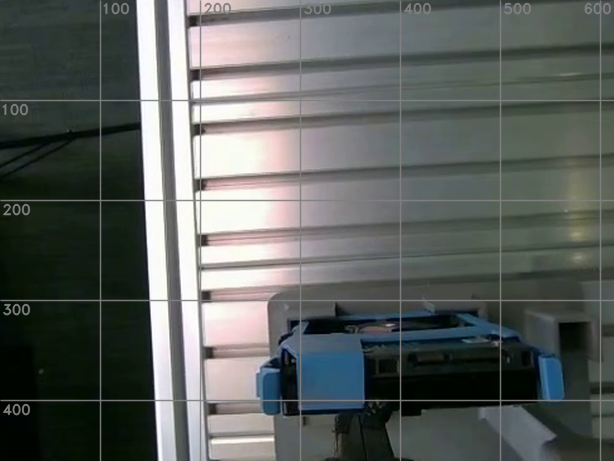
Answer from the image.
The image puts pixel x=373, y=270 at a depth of 347 mm.
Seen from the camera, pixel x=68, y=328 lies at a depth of 1207 mm.
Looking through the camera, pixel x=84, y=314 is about 1205 mm away.
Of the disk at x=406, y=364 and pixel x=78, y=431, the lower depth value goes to the disk at x=406, y=364.
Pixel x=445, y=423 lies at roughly 331 mm from the camera.
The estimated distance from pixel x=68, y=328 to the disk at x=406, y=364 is 1197 mm.
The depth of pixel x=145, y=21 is 366 mm.
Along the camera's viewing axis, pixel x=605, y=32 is 342 mm out.
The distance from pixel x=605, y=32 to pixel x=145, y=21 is 331 mm.
